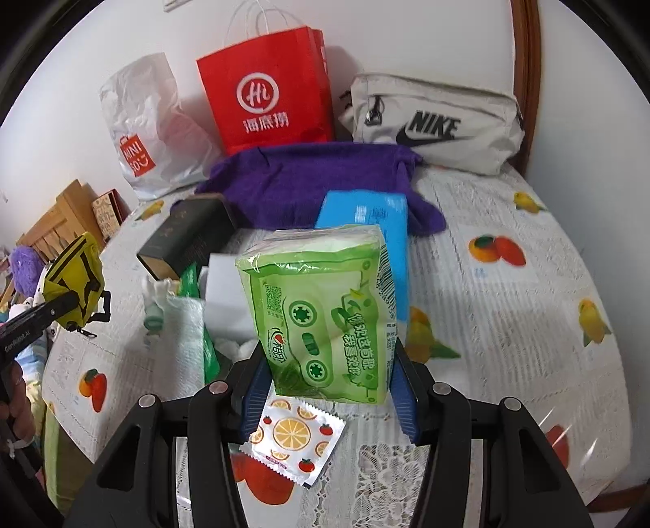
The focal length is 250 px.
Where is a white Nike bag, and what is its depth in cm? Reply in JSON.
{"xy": [459, 127], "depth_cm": 33.3}
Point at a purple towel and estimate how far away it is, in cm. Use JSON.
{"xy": [276, 187], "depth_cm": 38.8}
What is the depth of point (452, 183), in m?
0.360
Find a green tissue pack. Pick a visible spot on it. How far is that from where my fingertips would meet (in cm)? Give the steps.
Where the fingertips would meet: at (332, 345), depth ≈ 12.9 cm
Green tissue pack: at (319, 290), depth ≈ 8.4 cm
Ahead = object depth − fingertip depth = 8.4 − 12.9 = -4.5 cm
Right of the fingertips ≈ -0.5 cm
Down from the fingertips ≈ -3.2 cm
Total distance = √(ahead² + right² + down²) = √((-4.5)² + (-0.5)² + (-3.2)²) = 5.5 cm
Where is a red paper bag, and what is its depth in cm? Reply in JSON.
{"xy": [267, 85], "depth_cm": 34.4}
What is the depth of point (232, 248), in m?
0.311
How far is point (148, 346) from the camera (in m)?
0.224
